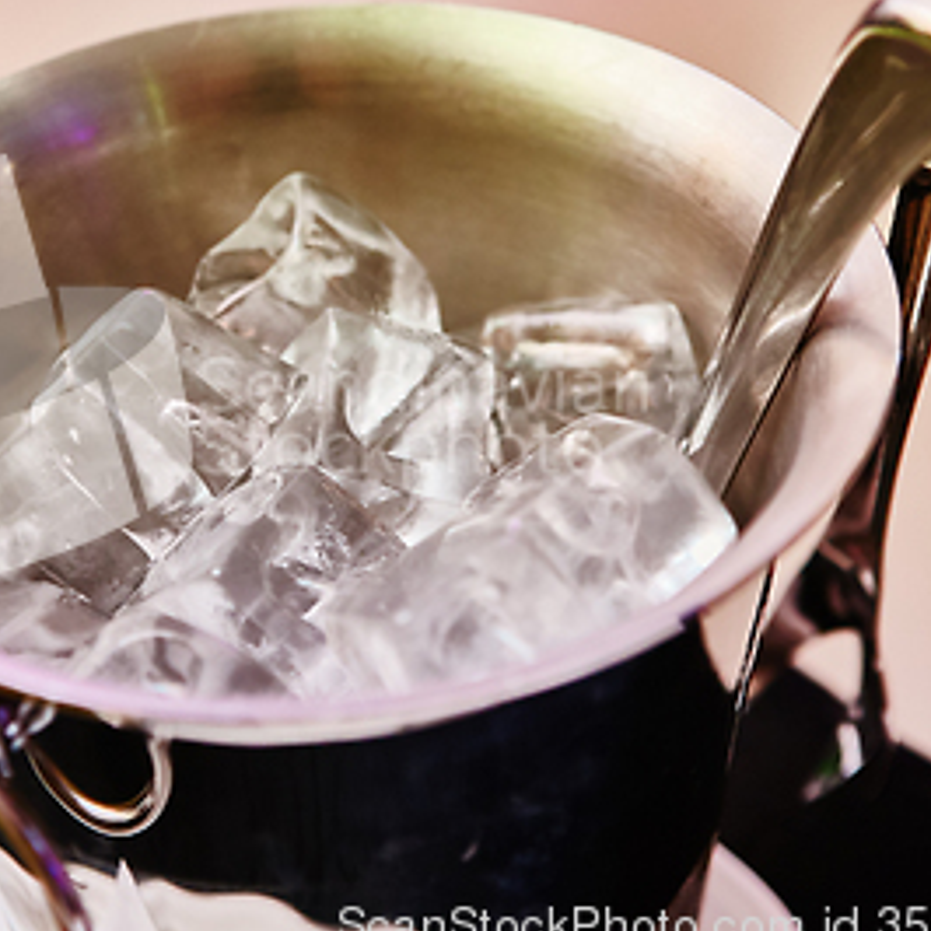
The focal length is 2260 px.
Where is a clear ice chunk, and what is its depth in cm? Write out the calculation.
Location: (533, 561)
Edges: (341, 656), (701, 477)
Size in the image = sqrt((701 - 341)^2 + (656 - 477)^2) = 402 px
Actual size: about 4.6 cm
Distance = focal length * actual size / size in the image = 2260 * 4.6 / 402 = 25.9 cm
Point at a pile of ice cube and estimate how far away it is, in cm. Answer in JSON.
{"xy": [330, 477], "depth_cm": 29.4}
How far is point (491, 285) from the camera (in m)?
0.327
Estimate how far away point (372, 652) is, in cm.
25.6
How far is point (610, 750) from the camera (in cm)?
25.6
